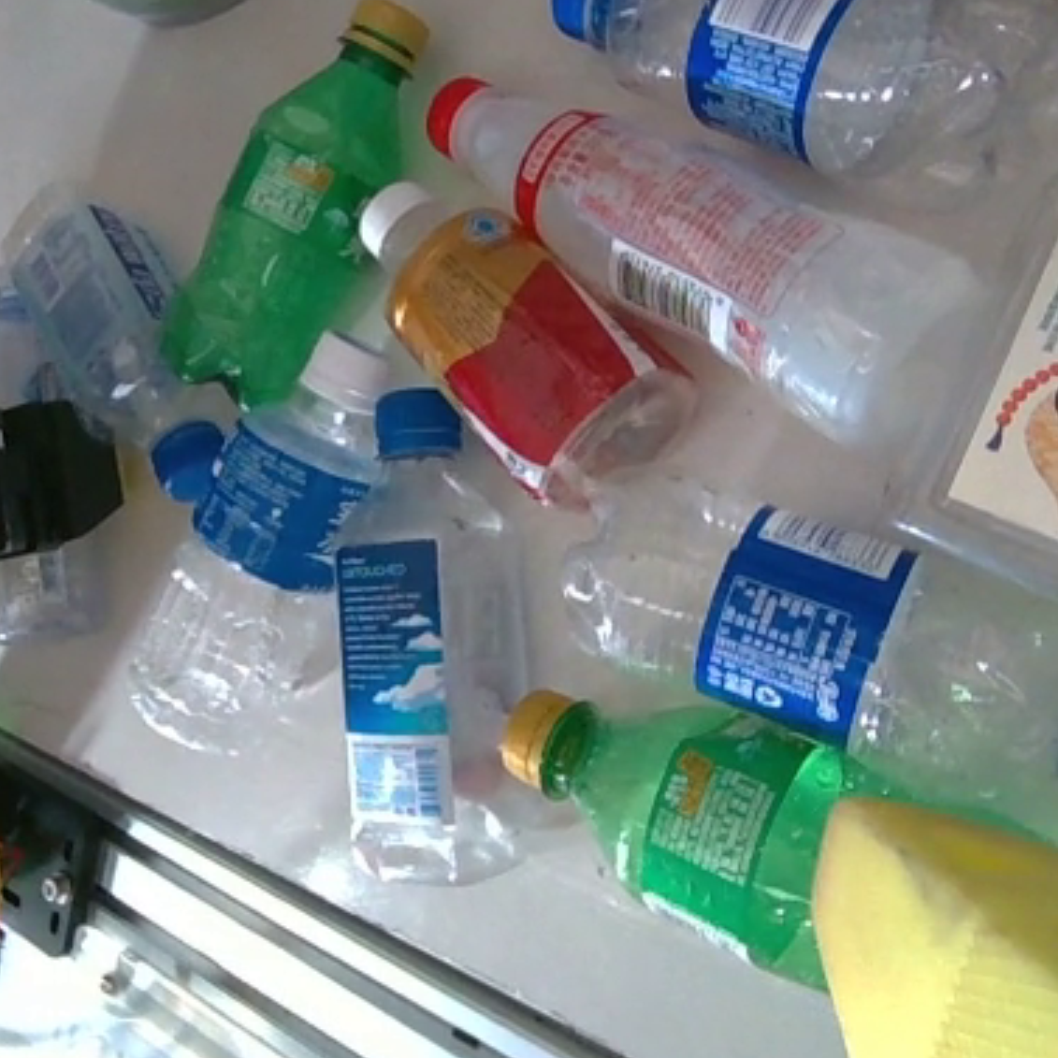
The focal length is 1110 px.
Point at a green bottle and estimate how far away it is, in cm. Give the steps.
Location: (279, 270)
Edges: (228, 384), (403, 10)
Span in pixels = sqrt((403 - 228)**2 + (384 - 10)**2) = 413 px
Actual span ~ 15.5 cm
Distance from the camera = focal length * actual span / span in pixels = 1110 * 15.5 / 413 = 41.7 cm
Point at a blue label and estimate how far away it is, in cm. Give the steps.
Location: (809, 593)
Edges: (763, 711), (833, 528)
Span in pixels = sqrt((833 - 763)**2 + (711 - 528)**2) = 196 px
Actual span ~ 5.1 cm
Distance from the camera = focal length * actual span / span in pixels = 1110 * 5.1 / 196 = 28.9 cm
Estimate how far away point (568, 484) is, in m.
0.333
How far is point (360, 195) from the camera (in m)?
0.413
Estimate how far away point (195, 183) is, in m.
0.517
